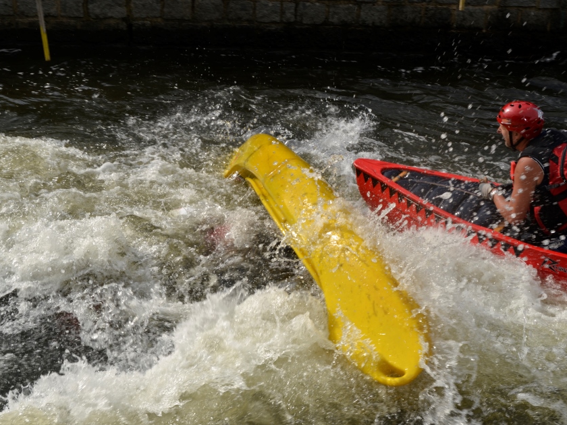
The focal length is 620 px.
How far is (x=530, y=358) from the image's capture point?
140 inches

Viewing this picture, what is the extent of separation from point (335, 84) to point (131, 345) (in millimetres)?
5065

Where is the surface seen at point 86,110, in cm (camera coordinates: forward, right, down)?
(671, -214, -110)

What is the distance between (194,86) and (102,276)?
390 centimetres

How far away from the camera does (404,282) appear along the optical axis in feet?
12.3

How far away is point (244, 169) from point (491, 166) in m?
2.46

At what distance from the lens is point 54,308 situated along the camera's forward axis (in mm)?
3768

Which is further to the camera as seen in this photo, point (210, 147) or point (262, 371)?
point (210, 147)

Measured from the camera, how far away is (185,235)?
463 centimetres

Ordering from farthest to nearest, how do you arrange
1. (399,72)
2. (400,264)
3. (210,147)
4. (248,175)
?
(399,72)
(210,147)
(248,175)
(400,264)

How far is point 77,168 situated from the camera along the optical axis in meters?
5.46

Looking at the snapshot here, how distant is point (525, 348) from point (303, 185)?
5.91ft

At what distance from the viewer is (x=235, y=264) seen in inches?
172

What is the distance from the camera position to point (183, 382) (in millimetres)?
3278

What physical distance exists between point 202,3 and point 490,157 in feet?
14.7

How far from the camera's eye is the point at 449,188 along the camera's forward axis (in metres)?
4.43

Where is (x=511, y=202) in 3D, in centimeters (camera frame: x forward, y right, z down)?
(390, 141, -6)

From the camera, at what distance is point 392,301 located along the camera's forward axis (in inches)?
138

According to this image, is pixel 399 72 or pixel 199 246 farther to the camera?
pixel 399 72

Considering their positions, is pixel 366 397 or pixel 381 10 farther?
pixel 381 10

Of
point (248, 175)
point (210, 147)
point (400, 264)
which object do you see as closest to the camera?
point (400, 264)

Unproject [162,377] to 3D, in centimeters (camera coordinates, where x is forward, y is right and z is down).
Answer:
(330, -64, 88)

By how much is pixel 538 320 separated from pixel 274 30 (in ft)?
19.7
